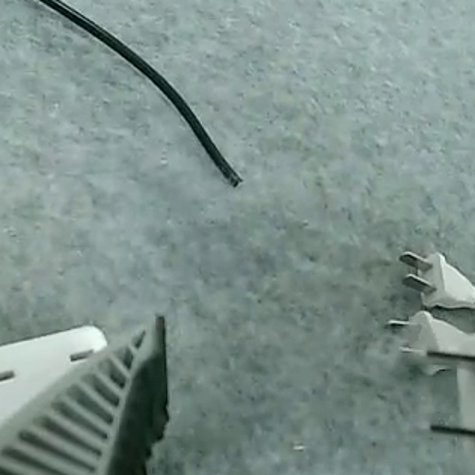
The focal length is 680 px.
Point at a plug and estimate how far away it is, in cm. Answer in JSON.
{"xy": [442, 287], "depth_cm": 29.9}
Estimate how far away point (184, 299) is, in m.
0.235
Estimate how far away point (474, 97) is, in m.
0.467
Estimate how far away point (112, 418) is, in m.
0.097
